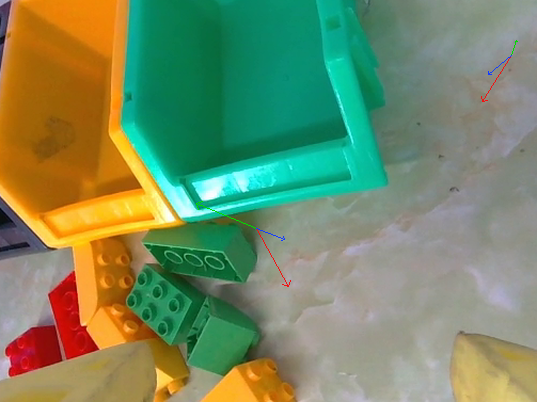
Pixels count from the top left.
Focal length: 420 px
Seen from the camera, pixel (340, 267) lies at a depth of 23.2 cm.
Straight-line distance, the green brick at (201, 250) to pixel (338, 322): 9.1 cm.
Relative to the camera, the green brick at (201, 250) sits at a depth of 25.4 cm.
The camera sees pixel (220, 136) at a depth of 27.4 cm.
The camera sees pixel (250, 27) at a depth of 29.1 cm.
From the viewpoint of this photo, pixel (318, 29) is 26.3 cm away.
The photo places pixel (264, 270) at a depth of 25.7 cm.
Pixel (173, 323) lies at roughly 26.0 cm from the camera.
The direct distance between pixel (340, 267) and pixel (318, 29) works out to 15.1 cm.
